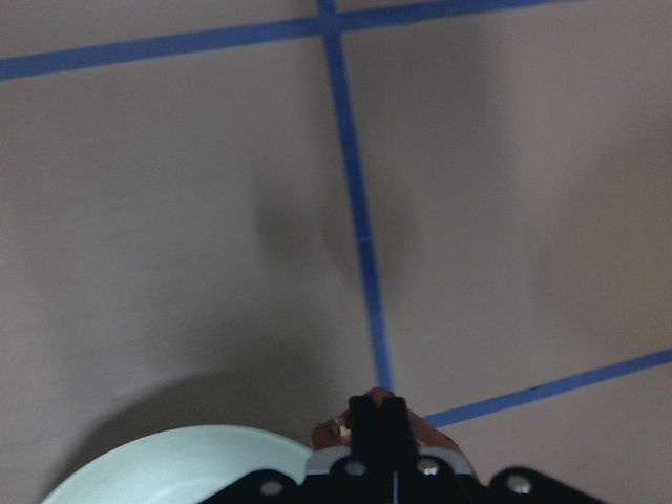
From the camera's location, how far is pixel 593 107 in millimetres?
290

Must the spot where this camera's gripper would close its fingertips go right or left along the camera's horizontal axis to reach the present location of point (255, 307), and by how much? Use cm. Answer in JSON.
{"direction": "left", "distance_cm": 5.9}

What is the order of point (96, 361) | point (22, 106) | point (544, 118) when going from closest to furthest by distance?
1. point (22, 106)
2. point (96, 361)
3. point (544, 118)

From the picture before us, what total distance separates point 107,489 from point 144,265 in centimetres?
12.5

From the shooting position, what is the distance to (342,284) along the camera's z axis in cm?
27.8

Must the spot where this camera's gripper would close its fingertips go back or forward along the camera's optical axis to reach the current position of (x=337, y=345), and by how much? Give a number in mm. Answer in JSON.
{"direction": "forward", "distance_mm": 123}

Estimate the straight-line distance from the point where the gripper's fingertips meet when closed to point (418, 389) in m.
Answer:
0.143

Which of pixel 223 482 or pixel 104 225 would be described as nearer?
pixel 104 225

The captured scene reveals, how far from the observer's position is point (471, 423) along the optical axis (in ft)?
1.008

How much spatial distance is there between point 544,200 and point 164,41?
230 millimetres

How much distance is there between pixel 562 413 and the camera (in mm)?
318

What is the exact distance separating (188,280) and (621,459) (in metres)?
0.311

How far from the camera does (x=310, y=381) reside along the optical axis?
0.284 metres

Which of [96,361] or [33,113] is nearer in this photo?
[33,113]

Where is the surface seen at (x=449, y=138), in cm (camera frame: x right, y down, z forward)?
(6.2, -6.5, 27.7)

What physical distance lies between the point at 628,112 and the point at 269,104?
0.710 feet

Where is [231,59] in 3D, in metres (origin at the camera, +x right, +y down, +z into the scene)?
(-0.056, -0.099, 0.250)

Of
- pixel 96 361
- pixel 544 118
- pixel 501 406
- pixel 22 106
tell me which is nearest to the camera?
pixel 22 106

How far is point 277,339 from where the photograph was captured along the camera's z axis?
0.276 meters

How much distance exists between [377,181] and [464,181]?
5.2cm

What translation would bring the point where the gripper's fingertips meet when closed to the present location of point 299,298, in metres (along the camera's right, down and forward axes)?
(-0.035, -0.032, 0.115)

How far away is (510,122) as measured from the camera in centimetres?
28.2

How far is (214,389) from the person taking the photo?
0.898ft

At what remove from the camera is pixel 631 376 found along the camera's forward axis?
32.4 centimetres

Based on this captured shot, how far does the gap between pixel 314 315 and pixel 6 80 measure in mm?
194

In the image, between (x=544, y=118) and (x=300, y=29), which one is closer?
(x=300, y=29)

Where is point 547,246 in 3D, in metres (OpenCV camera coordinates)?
(0.127, -0.003, 0.298)
